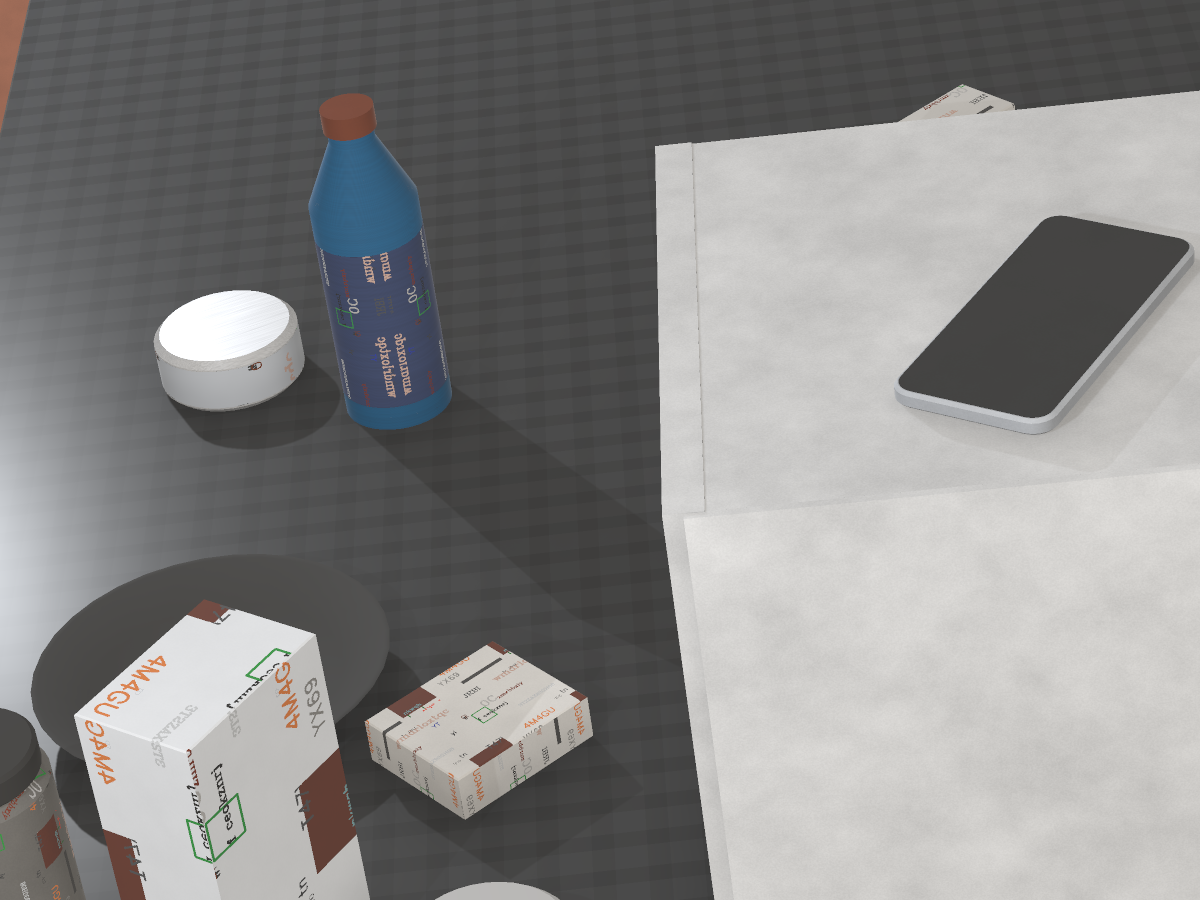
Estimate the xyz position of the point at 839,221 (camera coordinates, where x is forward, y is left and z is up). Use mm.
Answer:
(1646, -108, 103)

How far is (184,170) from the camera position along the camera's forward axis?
2.38 meters

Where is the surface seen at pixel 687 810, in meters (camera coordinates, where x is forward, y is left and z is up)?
(1.780, -0.042, -0.175)

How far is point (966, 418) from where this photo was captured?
1.50 meters

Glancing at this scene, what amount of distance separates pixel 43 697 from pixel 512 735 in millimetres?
256

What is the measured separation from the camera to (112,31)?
8.397 ft

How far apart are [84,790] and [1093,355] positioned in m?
0.61

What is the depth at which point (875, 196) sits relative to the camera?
65.37 inches

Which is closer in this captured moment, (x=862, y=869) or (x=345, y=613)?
(x=862, y=869)

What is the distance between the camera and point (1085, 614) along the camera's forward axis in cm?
149.4

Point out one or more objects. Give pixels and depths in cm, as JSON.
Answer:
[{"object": "box", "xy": [479, 729], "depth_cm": 181.0}, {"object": "phone", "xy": [1045, 324], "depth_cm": 153.9}]

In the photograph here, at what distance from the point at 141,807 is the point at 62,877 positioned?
0.10 m

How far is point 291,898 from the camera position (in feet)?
5.41

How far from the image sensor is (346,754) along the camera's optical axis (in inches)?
72.79

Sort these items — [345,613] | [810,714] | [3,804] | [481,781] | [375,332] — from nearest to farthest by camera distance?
[810,714]
[3,804]
[481,781]
[345,613]
[375,332]

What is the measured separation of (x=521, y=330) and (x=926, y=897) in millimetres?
670

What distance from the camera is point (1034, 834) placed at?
1558 mm

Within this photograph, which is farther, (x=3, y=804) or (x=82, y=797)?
(x=82, y=797)
